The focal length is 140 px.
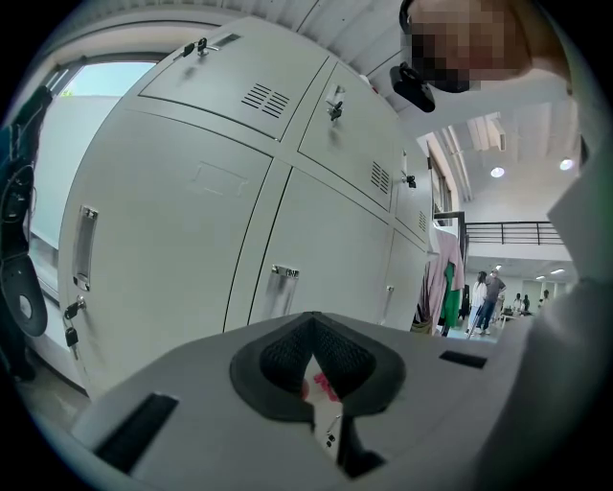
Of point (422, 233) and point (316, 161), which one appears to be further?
point (422, 233)

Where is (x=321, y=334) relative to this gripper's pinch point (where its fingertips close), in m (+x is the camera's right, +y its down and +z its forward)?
(0.002, 0.010, -0.018)

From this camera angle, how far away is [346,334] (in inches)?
2.98

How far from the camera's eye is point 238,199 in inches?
6.65

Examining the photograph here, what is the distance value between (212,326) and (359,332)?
7.10 inches

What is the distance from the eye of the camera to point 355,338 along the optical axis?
7.1 centimetres

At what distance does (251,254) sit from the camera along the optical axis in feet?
0.587

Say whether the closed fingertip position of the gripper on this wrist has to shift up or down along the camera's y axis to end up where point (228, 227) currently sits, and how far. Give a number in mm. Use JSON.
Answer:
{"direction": "up", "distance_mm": 73}

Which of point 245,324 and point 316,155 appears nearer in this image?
point 245,324

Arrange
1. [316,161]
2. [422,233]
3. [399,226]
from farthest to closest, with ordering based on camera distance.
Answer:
[422,233]
[399,226]
[316,161]

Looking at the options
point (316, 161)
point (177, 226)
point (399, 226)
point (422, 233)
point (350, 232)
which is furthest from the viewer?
point (422, 233)

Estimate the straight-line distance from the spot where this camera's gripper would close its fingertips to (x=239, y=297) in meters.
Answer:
0.115

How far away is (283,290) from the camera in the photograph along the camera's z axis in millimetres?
201

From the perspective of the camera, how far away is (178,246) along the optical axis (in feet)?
0.445

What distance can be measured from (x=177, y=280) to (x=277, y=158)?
0.208 m

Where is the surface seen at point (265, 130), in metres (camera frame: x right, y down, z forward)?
(-0.062, -0.169, 0.179)

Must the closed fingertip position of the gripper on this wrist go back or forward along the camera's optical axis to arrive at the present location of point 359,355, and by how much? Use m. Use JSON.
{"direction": "back", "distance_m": 0.048}

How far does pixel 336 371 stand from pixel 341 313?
7.71 inches

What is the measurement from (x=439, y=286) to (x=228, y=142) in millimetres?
1405

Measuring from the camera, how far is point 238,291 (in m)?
0.171

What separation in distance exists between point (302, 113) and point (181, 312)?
355mm

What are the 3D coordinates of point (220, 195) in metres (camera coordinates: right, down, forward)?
(-0.107, -0.060, 0.158)

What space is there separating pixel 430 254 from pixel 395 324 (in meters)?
0.940

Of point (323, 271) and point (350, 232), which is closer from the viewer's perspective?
point (323, 271)

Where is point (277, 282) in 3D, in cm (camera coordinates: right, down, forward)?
(-4.2, 5.4, 19.7)

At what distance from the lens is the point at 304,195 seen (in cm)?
21.4

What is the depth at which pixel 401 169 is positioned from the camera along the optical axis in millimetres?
371
